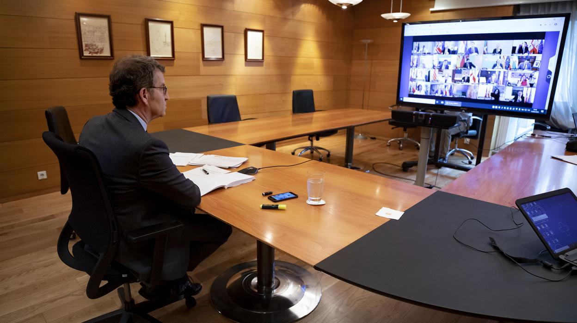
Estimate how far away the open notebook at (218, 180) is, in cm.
196.2
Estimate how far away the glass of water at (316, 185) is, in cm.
168.3
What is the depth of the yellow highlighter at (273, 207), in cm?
162.0
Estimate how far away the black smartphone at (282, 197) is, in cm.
174.7
